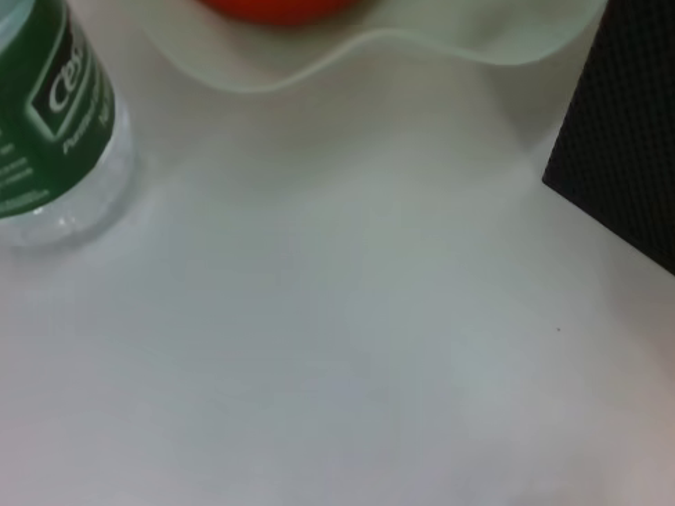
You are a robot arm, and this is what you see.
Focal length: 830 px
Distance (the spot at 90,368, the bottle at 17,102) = 7.9 centimetres
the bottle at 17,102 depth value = 18.6 centimetres
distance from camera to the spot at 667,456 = 21.6 centimetres
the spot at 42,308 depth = 23.9 centimetres
